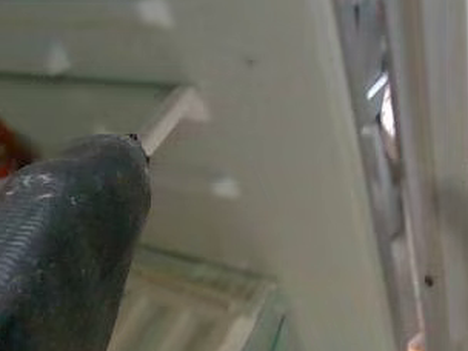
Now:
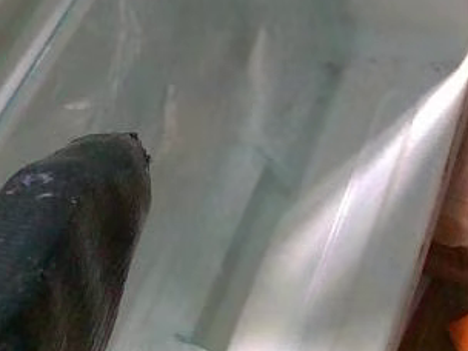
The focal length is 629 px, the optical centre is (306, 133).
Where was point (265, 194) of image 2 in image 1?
out of view
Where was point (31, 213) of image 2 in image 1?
on the gripper
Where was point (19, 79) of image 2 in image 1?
out of view
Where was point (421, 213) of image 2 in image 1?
out of view
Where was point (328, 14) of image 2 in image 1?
out of view
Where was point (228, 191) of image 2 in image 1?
out of view
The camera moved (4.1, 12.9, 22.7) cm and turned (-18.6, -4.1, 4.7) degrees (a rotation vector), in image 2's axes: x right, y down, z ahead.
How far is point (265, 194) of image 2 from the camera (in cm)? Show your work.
Match in image 1: out of view, so can't triangulate
Estimated depth ≈ 36.9 cm
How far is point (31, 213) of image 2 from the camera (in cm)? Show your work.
Match in image 1: it moves with the camera, so can't triangulate
Estimated depth ≈ 6.9 cm
